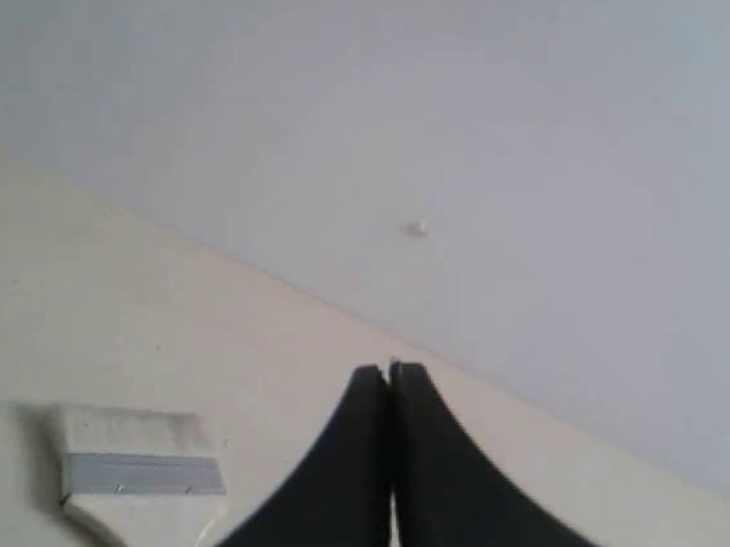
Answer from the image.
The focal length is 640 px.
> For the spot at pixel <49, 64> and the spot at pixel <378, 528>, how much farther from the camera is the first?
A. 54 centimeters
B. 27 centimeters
A
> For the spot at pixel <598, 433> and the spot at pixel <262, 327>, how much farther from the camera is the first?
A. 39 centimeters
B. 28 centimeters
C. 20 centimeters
C
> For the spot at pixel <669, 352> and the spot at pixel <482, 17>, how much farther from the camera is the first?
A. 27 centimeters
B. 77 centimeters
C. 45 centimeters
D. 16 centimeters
D
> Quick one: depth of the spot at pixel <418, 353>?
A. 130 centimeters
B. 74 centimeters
B
